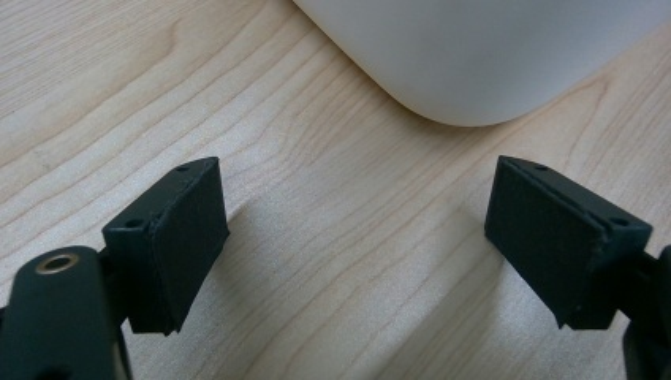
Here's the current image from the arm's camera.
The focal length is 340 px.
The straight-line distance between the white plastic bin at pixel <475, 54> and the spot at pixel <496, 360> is 0.080 meters.
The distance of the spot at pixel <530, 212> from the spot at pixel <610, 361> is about 0.051 meters.
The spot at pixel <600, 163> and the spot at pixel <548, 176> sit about 0.060 meters from each other.
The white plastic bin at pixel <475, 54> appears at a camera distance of 0.081 meters.
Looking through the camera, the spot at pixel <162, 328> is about 0.070 meters away.
